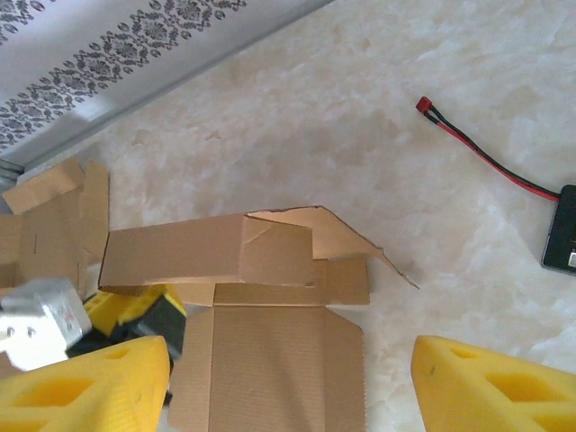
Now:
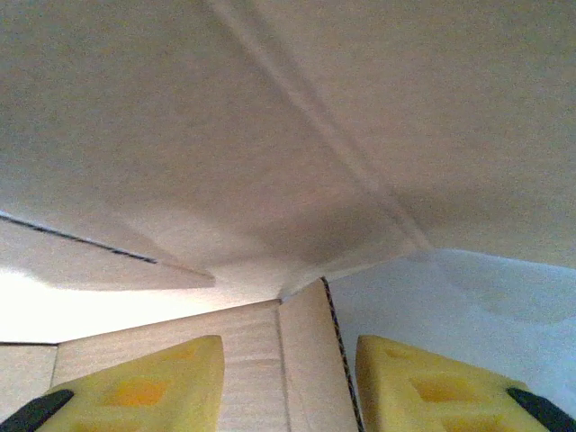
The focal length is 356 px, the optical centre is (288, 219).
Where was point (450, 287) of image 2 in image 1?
[375, 215]
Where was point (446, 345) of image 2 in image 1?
[375, 231]
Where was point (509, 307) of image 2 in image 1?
[390, 217]
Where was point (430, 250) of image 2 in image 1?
[369, 206]
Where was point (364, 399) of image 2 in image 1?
on the gripper
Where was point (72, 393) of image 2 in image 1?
on the gripper
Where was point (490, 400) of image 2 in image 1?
on the gripper
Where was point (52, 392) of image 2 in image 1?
on the gripper
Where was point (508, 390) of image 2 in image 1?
on the gripper
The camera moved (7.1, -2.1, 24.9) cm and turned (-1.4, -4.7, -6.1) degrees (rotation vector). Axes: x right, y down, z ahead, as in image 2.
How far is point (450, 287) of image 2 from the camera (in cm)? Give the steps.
In image 1: (375, 215)
Lens distortion: small
With the camera's turn undone = (375, 215) rotated by (1.4, 4.7, 6.1) degrees = (407, 217)
Disparity in y = 217 − 287 = -70 px
Pixels from centre = 217 − 219 = -2 px
Depth = (focal length × move down − pixels from centre × move ahead) / disparity = (356 × (-2.1) − (-2) × 24.9) / (-70) = (-747.6 − (-49.8)) / (-70) = -697.8 / (-70) = 10.0 cm
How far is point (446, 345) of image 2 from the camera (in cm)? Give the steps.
In image 1: (375, 231)
Lens distortion: small
With the camera's turn undone = (375, 231) rotated by (1.4, 4.7, 6.1) degrees = (405, 233)
Disparity in y = 233 − 345 = -112 px
Pixels from centre = 233 − 219 = 14 px
Depth = (focal length × move down − pixels from centre × move ahead) / disparity = (356 × (-2.1) − 14 × 24.9) / (-112) = (-747.6 − 348.6) / (-112) = -1096.2 / (-112) = 9.8 cm
